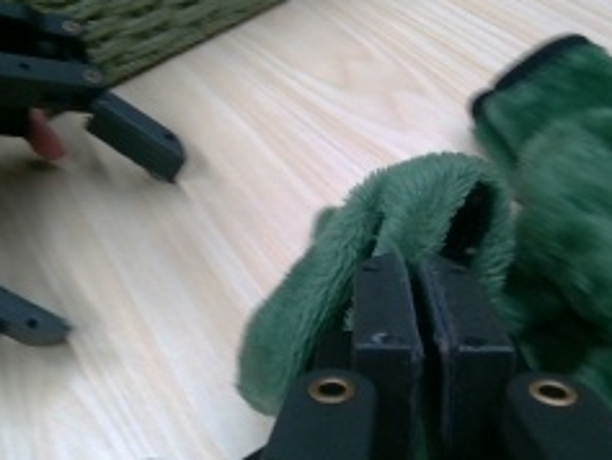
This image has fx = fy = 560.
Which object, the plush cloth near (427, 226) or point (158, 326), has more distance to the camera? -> point (158, 326)
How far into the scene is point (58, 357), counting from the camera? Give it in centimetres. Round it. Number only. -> 21
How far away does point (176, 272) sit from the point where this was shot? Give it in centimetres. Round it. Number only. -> 22
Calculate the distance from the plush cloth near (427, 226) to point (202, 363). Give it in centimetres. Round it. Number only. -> 11
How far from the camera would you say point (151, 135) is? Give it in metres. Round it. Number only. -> 0.23
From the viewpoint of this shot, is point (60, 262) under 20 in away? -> Yes.
